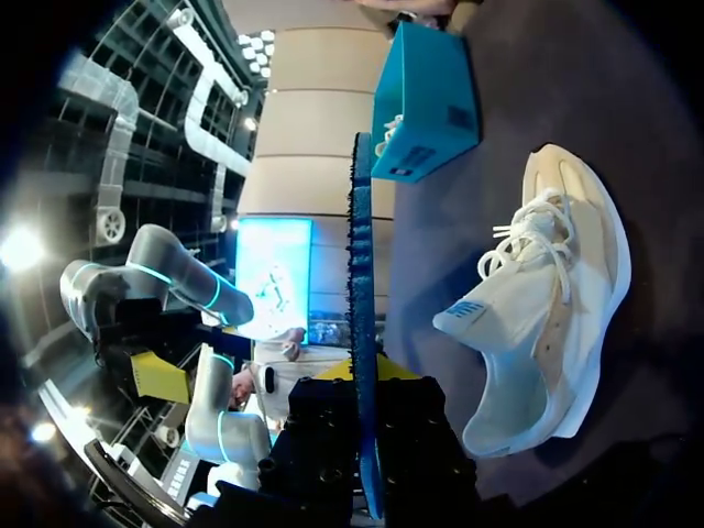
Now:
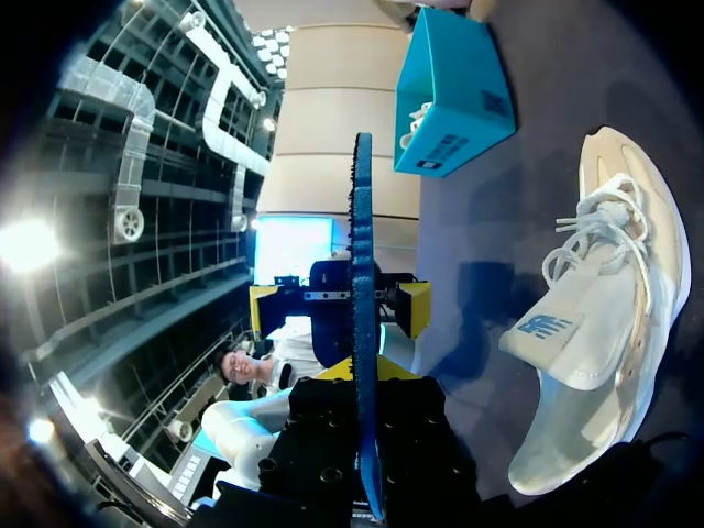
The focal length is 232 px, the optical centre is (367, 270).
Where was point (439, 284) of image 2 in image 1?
[413, 282]
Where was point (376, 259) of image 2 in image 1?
hidden
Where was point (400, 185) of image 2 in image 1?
[377, 189]
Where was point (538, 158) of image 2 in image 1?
[496, 169]
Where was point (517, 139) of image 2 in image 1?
[480, 150]
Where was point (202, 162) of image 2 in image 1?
[183, 162]
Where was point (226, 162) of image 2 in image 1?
[206, 162]
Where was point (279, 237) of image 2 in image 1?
[260, 238]
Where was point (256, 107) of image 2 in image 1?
[238, 106]
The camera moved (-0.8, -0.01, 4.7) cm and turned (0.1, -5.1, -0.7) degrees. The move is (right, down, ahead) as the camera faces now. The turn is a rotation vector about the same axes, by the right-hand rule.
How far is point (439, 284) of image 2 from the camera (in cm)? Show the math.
Match in image 1: (413, 282)
Lens distortion: small
With the camera's turn undone = (413, 282) rotated by (-0.1, 5.1, 0.7) degrees = (435, 283)
Parallax in x = 435 − 439 = -4 px, too small to triangulate
Estimated depth ≈ 61.5 cm
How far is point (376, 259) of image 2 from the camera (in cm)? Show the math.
Match in image 1: hidden, so can't triangulate
Estimated depth ≈ 199.8 cm
